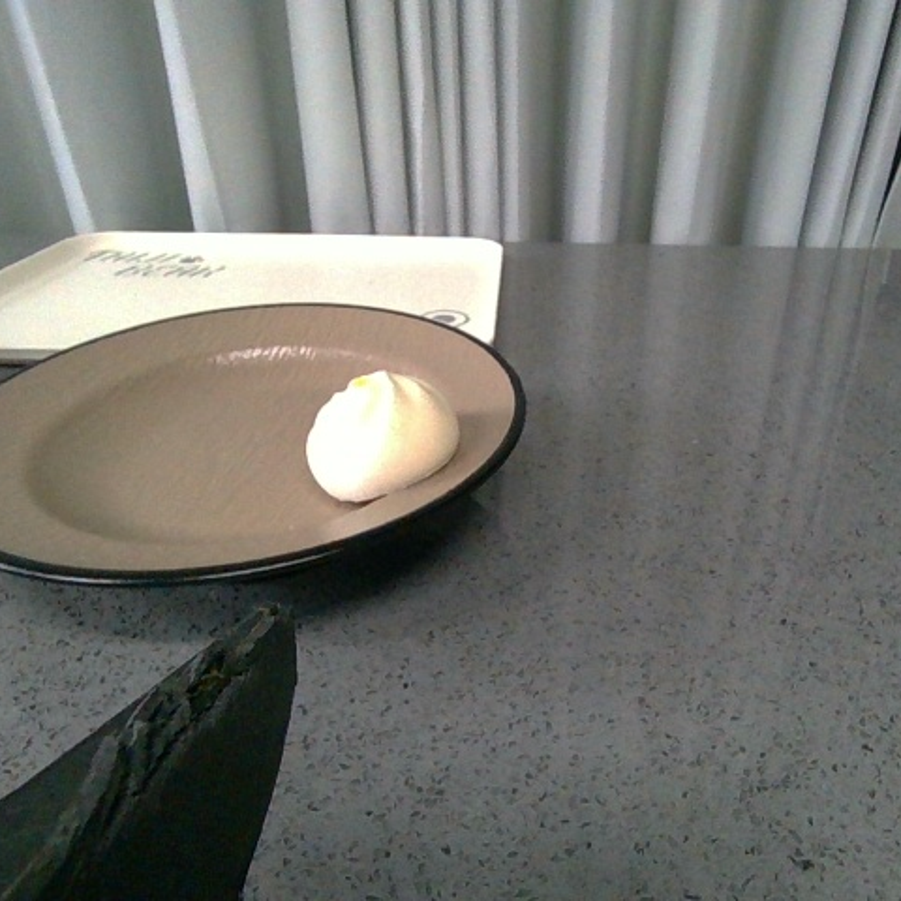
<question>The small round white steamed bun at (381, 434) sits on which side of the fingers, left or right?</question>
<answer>Pretty sure it's left.</answer>
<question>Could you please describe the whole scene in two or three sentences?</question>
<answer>A brown plate with a dark rim sits on a speckled grey countertop, holding a single pale, rounded bun near its right side. Behind it is a cream-coloured tray with some dark lettering, and pale grey curtains hang in the background. A dark, worn-looking gripper tip enters from the lower left.</answer>
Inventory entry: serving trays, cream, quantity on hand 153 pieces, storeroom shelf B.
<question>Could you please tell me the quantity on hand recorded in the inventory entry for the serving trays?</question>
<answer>153 pieces</answer>
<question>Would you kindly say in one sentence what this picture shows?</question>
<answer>The picture shows a pale bun on a brown plate, with a cream tray behind it on a grey countertop and a dark gripper tip in the foreground.</answer>
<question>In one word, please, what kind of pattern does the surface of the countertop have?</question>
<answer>Speckled</answer>
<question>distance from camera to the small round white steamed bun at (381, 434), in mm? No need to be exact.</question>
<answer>The depth is 258 mm.</answer>
